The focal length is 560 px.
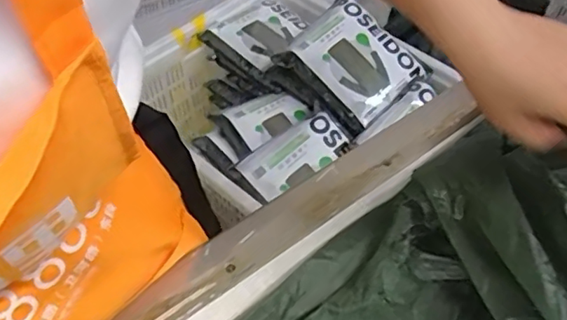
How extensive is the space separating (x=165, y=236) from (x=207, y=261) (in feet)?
0.188

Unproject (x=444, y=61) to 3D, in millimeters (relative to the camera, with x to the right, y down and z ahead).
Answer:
(359, -219, 1204)

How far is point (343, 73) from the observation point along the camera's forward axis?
113.5cm

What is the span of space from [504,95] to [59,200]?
26.8 centimetres

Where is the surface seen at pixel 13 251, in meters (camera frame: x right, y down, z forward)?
(-0.121, 0.040, 0.264)

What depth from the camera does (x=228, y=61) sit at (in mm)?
1319

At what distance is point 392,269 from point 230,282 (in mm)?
136

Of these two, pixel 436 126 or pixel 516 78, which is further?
pixel 436 126

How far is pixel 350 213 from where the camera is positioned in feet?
1.689

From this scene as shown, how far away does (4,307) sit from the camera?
339 millimetres

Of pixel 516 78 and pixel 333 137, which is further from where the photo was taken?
pixel 333 137

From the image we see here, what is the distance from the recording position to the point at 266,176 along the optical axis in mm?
1054

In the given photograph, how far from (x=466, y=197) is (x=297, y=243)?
15.5 cm

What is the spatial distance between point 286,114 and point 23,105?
0.986 m

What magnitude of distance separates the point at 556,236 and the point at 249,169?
728 mm

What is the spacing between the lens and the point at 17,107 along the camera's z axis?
0.675ft

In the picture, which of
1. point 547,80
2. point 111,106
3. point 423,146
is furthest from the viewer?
point 423,146

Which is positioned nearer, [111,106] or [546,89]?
[111,106]

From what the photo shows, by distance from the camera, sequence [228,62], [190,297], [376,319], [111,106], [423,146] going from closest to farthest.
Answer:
[111,106] < [376,319] < [190,297] < [423,146] < [228,62]

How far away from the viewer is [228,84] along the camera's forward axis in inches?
54.92

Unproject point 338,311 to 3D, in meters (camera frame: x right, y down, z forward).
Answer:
(0.039, 0.104, 0.398)

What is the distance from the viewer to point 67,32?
0.648ft

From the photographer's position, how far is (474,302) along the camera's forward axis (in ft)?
1.374
